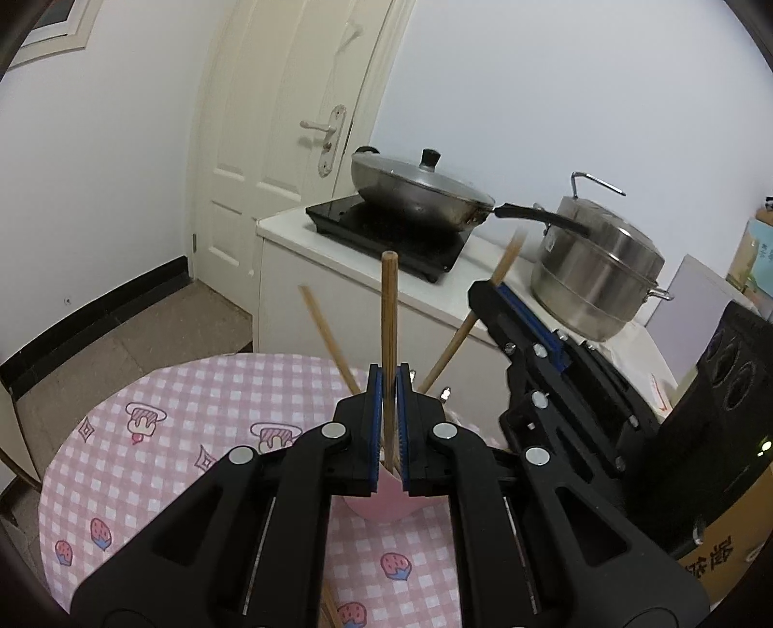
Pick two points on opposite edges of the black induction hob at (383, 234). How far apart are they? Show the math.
Physical span ≈ 27.8 cm
Edge pixels: (305, 209), (456, 259)
Span in pixels = √((456 - 305)² + (259 - 209)²) = 159 px
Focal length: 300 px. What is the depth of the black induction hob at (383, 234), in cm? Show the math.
Depth = focal length × physical span / span in pixels = 300 × 27.8 / 159 = 52.5 cm
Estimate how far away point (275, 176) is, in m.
1.005
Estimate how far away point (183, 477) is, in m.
0.187
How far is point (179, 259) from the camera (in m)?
1.363
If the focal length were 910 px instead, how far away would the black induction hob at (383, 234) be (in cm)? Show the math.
Depth = focal length × physical span / span in pixels = 910 × 27.8 / 159 = 159.1 cm
